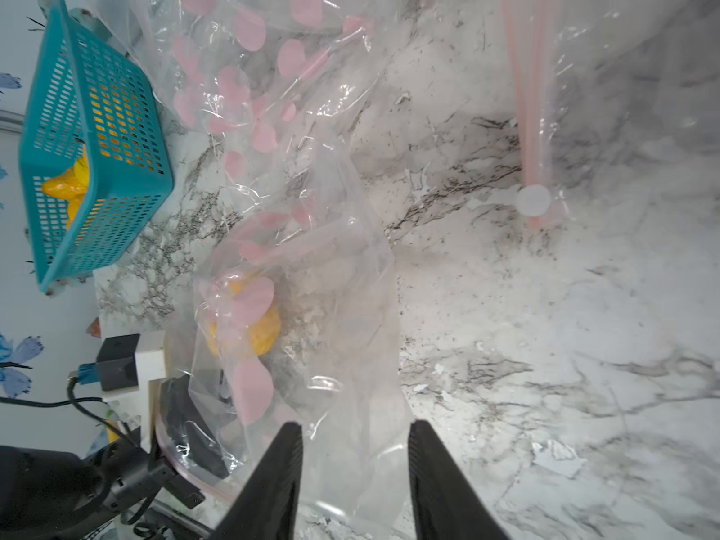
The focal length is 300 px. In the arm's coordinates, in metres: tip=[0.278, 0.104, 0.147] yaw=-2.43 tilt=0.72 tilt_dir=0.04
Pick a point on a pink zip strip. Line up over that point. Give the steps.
Pink zip strip: pixel (534, 117)
Spot straight below the gripper: (465, 339)
Error right in the image ~ 0.038 m
Error up in the image ~ 0.132 m
Image right, in the arm's axes = (cos(yaw), sin(yaw)) = (cos(-2.43), sin(-2.43)) = (-0.757, -0.653)
Image up, in the arm's axes = (-sin(yaw), cos(yaw)) = (0.653, -0.757)
Move = error right * image right + error up * image up = 0.038 * (-0.757, -0.653) + 0.132 * (0.653, -0.757) = (0.057, -0.125) m
New position = tip + move = (0.278, 0.104) + (0.057, -0.125) = (0.335, -0.021) m
Length of the move = sqrt(0.057**2 + (-0.125)**2) = 0.137 m
Lined up already (within 0.02 m)? 0.137 >= 0.02, so no
